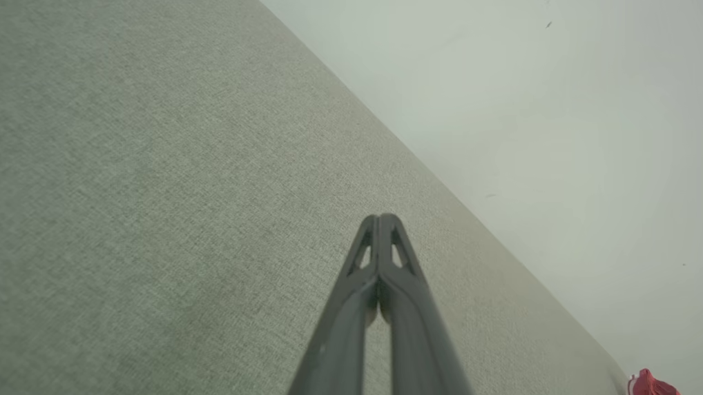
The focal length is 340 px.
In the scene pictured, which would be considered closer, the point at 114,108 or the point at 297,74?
the point at 114,108

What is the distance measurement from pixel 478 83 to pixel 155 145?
0.505 metres

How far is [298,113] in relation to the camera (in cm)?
29.9

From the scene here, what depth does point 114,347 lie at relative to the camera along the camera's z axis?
0.429ft

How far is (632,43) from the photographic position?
47.2 cm

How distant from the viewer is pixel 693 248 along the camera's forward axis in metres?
0.594

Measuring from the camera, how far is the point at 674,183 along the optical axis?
54.7 centimetres

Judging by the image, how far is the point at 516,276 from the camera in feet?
1.415

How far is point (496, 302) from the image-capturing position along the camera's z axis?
1.092 feet

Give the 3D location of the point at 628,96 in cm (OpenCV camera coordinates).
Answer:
(44.6, -16.5, 50.4)

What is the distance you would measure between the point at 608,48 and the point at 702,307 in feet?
2.116

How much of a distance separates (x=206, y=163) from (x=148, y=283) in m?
0.079

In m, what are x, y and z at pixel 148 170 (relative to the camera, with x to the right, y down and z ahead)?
(-0.105, -0.014, 0.179)

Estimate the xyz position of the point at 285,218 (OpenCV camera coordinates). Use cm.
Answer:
(-4.1, 1.4, 21.5)

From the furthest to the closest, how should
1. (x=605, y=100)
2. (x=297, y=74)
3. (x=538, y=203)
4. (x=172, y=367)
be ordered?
1. (x=538, y=203)
2. (x=605, y=100)
3. (x=297, y=74)
4. (x=172, y=367)

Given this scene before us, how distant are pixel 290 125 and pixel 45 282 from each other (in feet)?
0.619

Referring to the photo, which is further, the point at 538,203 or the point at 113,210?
the point at 538,203

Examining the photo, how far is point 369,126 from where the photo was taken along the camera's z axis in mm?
393

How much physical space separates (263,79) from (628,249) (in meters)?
0.749

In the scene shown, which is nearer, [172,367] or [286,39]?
[172,367]

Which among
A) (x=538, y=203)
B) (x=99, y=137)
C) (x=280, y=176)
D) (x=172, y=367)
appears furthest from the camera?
(x=538, y=203)

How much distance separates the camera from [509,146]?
585mm

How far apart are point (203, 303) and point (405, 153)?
1.015 ft
